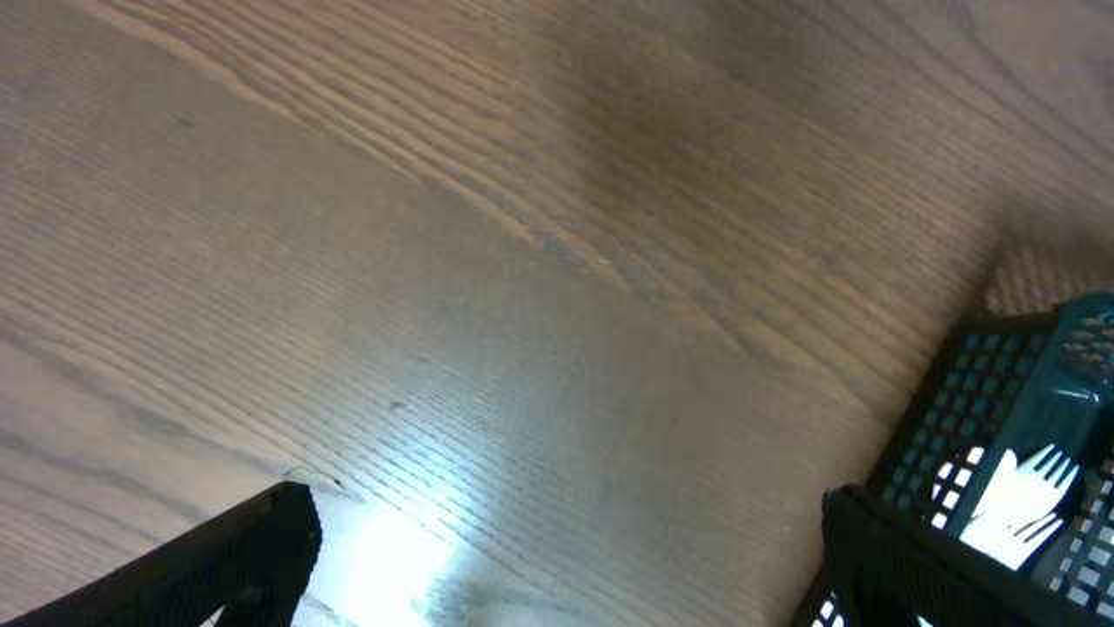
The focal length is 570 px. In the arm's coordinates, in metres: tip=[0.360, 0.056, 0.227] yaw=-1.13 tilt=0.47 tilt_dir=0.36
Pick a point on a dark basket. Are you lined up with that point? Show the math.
Dark basket: at (1015, 391)
Spot straight below the gripper: (542, 377)
Offset right in the picture: about 0.222 m
Offset up in the picture: about 0.004 m
Picture right, in the arm's axes = (cos(yaw), sin(yaw)) = (cos(-1.13), sin(-1.13)) = (0.427, -0.904)
Picture up, in the arm's axes = (-sin(yaw), cos(yaw)) = (0.904, 0.427)
Move = offset right * picture right + offset up * picture up = 0.222 * (0.427, -0.904) + 0.004 * (0.904, 0.427) = (0.098, -0.199) m
Target = tip + move = (0.360, 0.056) + (0.098, -0.199) = (0.458, -0.143) m
Distance to move = sqrt(0.098^2 + (-0.199)^2) = 0.222 m
Lined up (within 0.02 m)? 0.222 >= 0.02, so no
